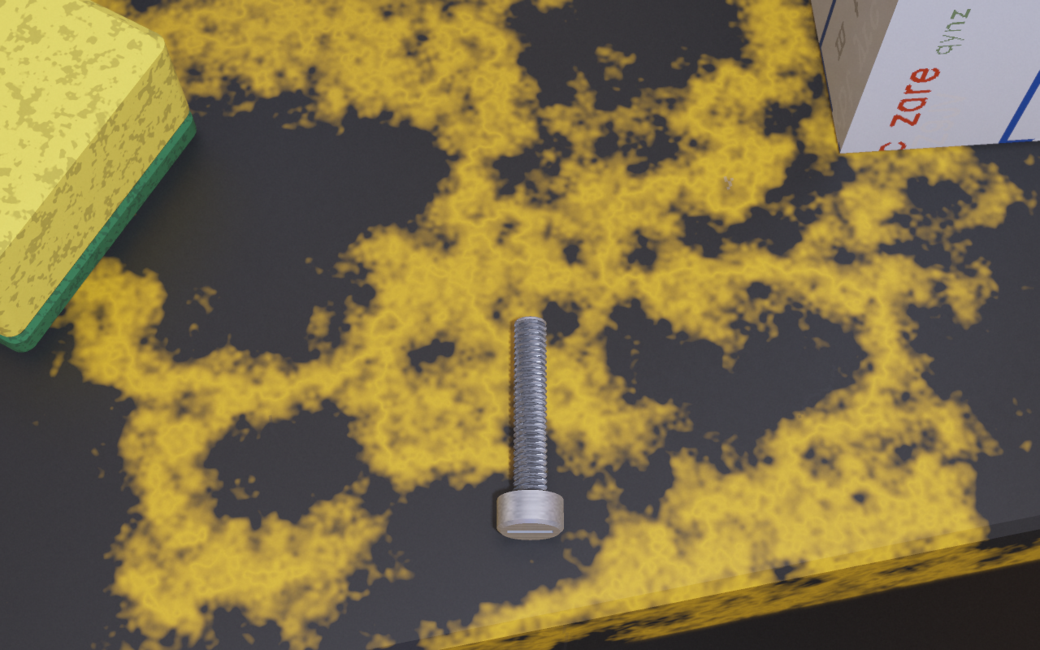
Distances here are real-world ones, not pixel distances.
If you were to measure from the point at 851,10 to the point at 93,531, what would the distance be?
16.5cm

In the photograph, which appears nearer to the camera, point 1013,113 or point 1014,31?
point 1014,31

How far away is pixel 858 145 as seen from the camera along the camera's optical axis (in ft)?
0.931

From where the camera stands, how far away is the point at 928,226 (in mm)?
281

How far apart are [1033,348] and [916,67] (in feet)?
0.185

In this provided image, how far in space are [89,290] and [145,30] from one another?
50mm

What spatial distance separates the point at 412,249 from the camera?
27.9 cm

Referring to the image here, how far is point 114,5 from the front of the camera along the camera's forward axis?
30.2 cm

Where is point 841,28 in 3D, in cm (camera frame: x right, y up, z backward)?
(6.1, 5.6, -27.9)

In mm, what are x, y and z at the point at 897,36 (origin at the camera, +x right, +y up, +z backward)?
(65, 49, -252)

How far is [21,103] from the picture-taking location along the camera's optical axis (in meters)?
0.255

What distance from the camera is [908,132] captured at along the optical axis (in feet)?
0.921

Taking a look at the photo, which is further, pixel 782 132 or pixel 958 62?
pixel 782 132

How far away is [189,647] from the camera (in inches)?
9.75

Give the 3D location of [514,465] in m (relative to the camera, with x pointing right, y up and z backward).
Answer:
(-0.001, -0.024, -0.255)

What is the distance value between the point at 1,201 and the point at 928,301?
16.6 centimetres

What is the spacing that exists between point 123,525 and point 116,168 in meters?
0.064

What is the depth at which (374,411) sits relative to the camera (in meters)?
0.265

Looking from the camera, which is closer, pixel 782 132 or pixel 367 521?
pixel 367 521

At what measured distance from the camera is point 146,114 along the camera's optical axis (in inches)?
10.52
